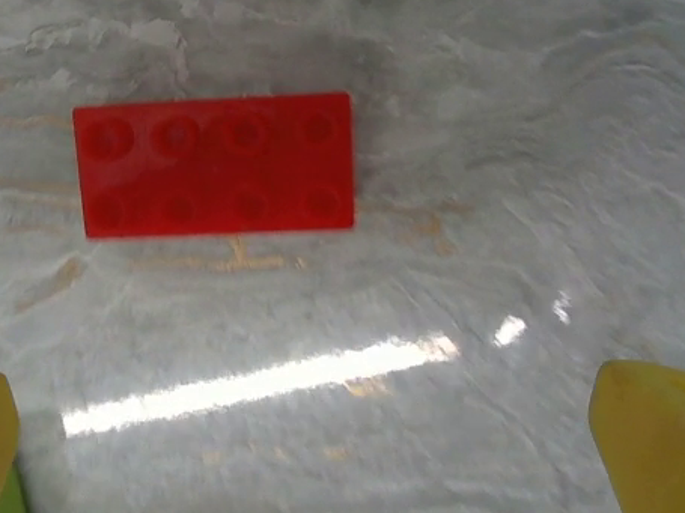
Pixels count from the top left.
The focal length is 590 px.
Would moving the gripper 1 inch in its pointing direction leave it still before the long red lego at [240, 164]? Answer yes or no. yes
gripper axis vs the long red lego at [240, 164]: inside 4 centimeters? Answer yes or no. yes
